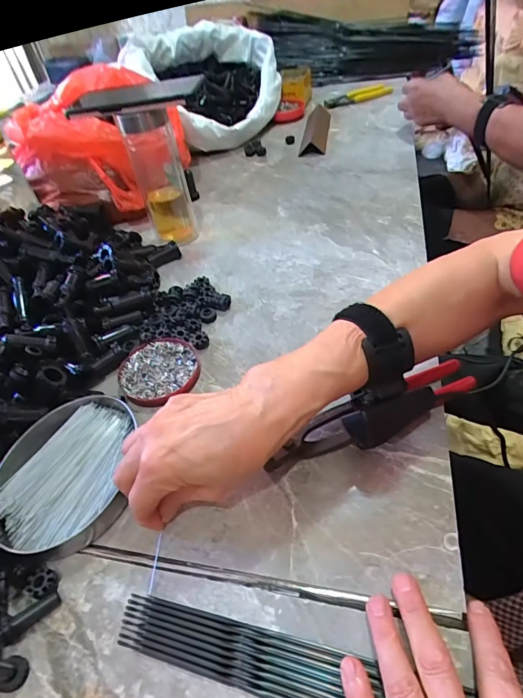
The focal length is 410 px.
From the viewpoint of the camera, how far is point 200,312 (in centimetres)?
47.2

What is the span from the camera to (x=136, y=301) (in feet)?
1.560

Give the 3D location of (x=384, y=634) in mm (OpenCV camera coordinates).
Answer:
(73, 168, 239)

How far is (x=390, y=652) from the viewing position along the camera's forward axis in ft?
0.758

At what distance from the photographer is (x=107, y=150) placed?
600mm

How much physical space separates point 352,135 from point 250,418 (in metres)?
0.726

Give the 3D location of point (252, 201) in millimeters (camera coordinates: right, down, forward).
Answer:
(-14, -238, 667)

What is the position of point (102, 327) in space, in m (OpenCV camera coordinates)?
(-0.178, -0.024, 0.463)

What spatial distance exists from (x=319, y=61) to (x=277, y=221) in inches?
28.72

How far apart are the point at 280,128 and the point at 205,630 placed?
2.947ft

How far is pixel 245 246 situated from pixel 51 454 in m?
0.361

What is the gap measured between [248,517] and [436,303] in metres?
0.212

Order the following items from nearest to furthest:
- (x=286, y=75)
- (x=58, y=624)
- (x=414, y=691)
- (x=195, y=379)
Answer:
(x=414, y=691) < (x=58, y=624) < (x=195, y=379) < (x=286, y=75)

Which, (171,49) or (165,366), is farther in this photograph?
(171,49)

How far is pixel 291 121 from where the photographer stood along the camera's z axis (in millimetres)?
886

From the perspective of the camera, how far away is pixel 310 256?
541 mm

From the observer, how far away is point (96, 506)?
0.323 meters

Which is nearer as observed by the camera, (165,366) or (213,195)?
(165,366)

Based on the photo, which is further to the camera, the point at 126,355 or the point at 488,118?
the point at 488,118

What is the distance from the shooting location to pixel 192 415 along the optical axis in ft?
0.912

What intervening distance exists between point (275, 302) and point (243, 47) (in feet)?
2.436

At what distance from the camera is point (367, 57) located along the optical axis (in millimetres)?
1041

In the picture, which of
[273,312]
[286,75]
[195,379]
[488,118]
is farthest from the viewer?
[286,75]
